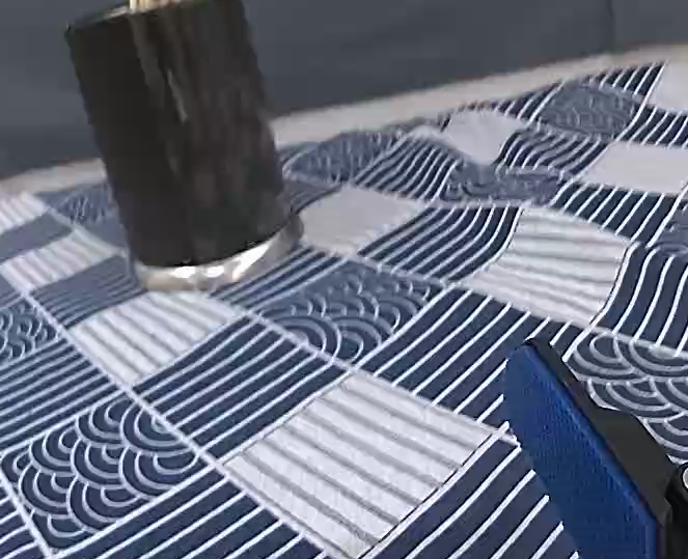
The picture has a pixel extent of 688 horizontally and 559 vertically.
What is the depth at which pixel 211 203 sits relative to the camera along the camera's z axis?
35.0 cm

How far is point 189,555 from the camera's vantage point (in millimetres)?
201

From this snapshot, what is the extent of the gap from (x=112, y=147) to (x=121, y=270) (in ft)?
0.312

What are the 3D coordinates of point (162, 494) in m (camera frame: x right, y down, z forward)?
(-0.066, 0.084, 0.229)

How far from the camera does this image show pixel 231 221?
0.361 metres

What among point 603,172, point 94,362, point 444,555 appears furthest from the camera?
point 603,172

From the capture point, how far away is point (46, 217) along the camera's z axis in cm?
51.3

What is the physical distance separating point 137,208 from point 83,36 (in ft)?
0.344

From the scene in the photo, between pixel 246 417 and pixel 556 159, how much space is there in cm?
28.4

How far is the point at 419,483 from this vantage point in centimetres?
21.7

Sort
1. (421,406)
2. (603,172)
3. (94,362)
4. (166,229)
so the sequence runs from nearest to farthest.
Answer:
(421,406), (94,362), (166,229), (603,172)

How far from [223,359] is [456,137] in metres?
0.271

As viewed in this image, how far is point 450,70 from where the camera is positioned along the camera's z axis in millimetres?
592

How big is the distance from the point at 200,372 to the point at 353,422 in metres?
0.085

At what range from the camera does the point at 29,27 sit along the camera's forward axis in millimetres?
546

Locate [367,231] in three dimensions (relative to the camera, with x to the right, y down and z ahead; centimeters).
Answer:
(1.5, -2.9, 39.0)

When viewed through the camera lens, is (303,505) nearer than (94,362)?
Yes

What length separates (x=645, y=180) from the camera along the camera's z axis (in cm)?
37.3

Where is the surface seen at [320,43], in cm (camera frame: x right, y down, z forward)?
(-1.9, -22.2, 57.3)

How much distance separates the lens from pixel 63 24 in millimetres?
548

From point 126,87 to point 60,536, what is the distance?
0.228 m

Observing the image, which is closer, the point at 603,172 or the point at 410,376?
the point at 410,376

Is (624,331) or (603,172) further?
(603,172)
